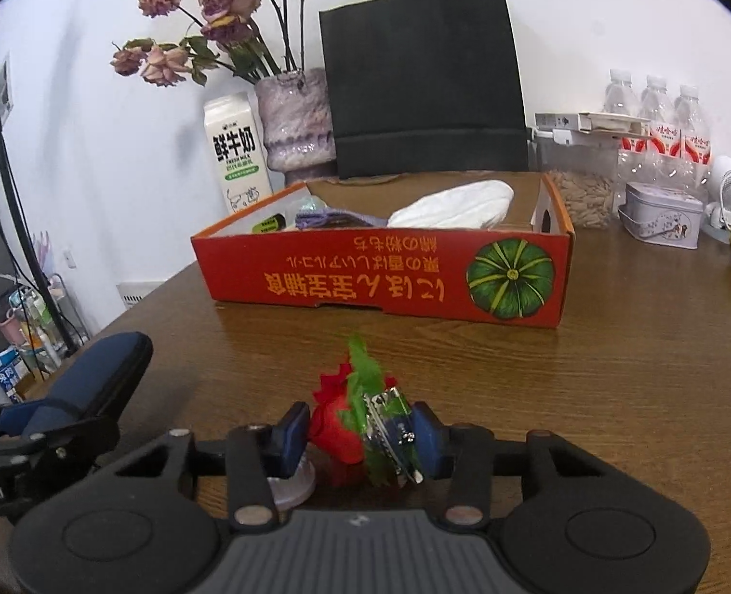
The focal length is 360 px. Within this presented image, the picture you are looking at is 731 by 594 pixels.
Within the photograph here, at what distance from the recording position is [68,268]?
116.3 centimetres

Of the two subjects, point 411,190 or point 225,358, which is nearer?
point 225,358

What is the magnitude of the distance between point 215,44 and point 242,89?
0.13 m

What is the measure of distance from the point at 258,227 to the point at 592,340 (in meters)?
0.36

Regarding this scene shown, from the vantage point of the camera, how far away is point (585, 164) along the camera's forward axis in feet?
1.18

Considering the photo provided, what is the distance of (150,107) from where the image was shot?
660 millimetres

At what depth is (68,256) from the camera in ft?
3.66

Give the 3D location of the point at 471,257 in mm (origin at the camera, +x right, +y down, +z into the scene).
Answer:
(68, -26, 224)

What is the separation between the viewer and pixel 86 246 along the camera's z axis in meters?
1.02

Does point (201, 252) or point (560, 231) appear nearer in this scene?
point (560, 231)

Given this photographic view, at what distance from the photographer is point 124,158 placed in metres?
0.76

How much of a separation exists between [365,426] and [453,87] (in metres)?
0.41

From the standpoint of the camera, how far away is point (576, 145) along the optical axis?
345 mm

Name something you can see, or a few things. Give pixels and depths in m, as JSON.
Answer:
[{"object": "shallow red cardboard box", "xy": [384, 287], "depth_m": 0.263}, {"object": "round wooden table", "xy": [649, 388], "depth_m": 0.161}, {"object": "white folded cloth", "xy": [451, 205], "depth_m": 0.277}]

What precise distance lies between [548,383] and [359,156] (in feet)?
1.26

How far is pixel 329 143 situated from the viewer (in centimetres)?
47.9

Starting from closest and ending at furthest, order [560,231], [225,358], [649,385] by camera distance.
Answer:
[649,385] < [560,231] < [225,358]

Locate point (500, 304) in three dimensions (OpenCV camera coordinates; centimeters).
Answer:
(9.2, 0.4, 23.3)
